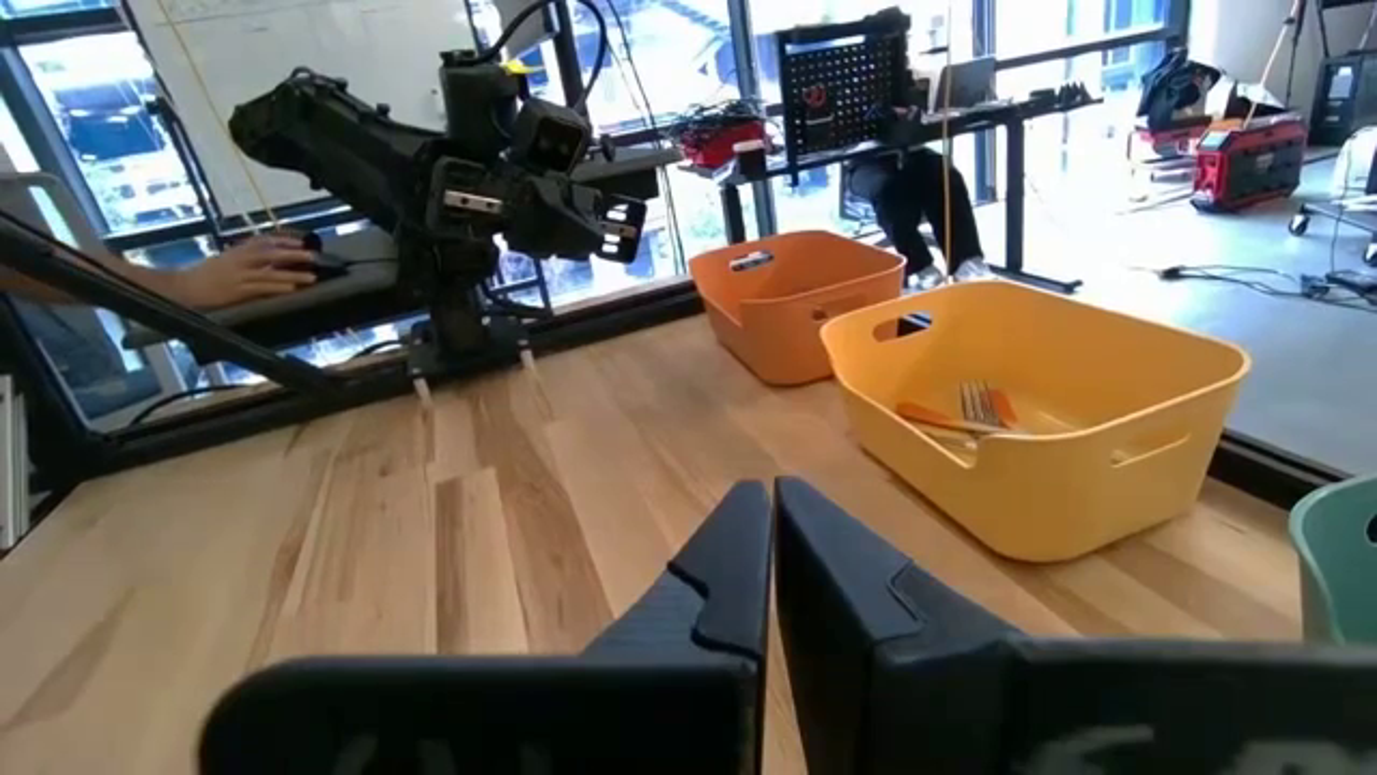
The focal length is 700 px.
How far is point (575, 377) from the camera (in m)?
0.67
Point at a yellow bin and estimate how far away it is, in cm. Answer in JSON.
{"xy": [1115, 384], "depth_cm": 39.9}
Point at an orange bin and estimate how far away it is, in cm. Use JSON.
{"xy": [786, 272], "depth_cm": 71.6}
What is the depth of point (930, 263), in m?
3.32
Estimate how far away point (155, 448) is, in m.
0.64
